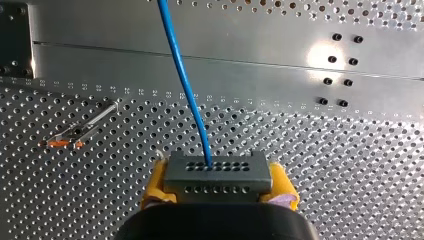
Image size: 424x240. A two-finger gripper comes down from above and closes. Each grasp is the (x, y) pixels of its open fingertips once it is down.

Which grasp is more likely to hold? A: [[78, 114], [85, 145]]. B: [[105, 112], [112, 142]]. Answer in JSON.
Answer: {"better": "A", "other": "slips"}

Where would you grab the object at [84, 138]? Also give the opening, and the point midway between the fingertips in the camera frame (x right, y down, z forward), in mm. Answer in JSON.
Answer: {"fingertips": [[71, 116], [90, 146]], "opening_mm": 42, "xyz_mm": [-156, 4, 357]}

